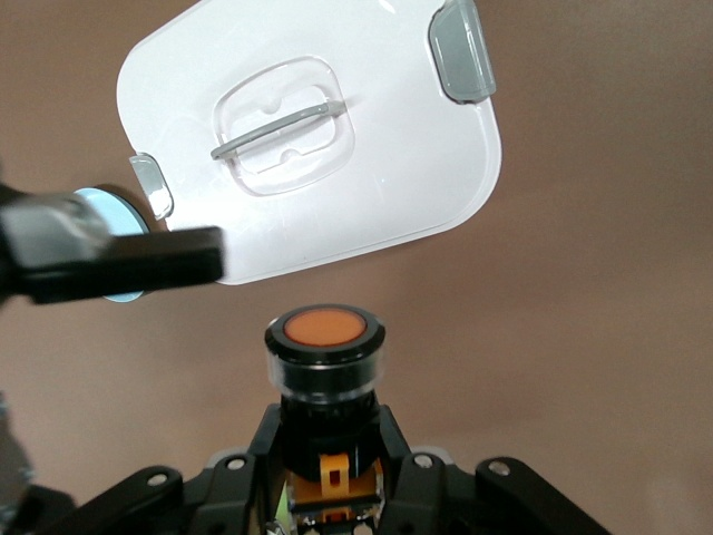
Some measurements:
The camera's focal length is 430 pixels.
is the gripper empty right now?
no, it's holding something

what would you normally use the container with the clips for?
it's normally used for storing things, with the clips keeping the lid shut.

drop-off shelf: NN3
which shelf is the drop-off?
the drop-off shelf is NN3.

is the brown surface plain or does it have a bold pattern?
it's mostly plain, without any bold pattern.

Which is the more distant of the spot at pixel (306, 49) and the orange switch near (325, 368)?
Looks like the spot at pixel (306, 49).

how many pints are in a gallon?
there are 8 pints in a gallon.

Estimate depth: the spot at pixel (583, 430). Give it in centimetres.
Depth: 52.1 centimetres.

Please report the distance between the lens and the spot at pixel (520, 231). Give it in centimetres.
Its depth is about 47.1 centimetres.

